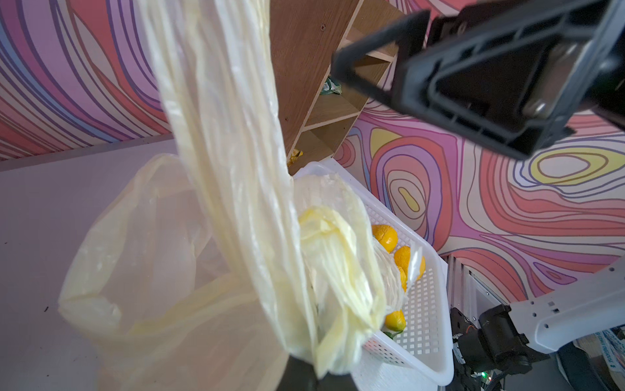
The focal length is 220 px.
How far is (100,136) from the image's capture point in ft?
1.37

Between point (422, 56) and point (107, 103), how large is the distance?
52.3 centimetres

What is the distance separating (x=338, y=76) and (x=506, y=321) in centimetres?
48.1

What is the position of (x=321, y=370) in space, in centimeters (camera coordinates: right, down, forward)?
(0.2, 4.5, 6.2)

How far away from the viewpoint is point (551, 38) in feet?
0.29

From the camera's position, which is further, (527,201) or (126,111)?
(527,201)

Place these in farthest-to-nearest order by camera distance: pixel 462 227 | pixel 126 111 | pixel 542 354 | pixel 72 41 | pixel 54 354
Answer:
pixel 462 227, pixel 126 111, pixel 542 354, pixel 72 41, pixel 54 354

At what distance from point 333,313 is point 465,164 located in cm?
69.0

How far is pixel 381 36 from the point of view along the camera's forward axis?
0.14 metres

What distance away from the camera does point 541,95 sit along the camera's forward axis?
10.0cm

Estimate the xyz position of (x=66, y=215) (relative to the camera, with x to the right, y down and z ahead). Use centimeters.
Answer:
(-34.8, 2.7, 31.6)

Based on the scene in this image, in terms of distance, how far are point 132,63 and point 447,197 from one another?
31.89 inches

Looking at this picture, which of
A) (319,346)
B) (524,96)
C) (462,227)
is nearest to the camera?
(319,346)

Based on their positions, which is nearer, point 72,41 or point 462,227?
point 72,41

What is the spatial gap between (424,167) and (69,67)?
2.605ft

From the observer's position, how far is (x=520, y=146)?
11.3 cm

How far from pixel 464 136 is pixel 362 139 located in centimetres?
66.2

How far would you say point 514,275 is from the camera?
0.65 m

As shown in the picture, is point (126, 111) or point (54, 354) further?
point (126, 111)

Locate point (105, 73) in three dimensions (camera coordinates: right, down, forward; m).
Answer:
(-0.345, -0.190, 0.369)

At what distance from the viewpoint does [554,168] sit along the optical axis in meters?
0.52

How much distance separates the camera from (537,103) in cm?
10.1

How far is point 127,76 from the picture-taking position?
0.39 metres
